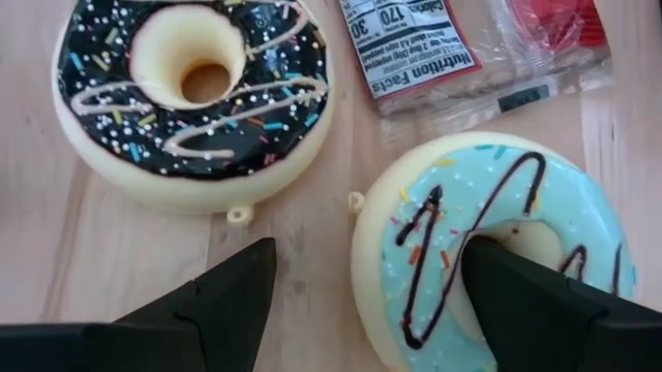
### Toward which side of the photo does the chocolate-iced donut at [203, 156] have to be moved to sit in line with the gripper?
Right

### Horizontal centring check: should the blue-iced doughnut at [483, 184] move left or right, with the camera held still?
Left

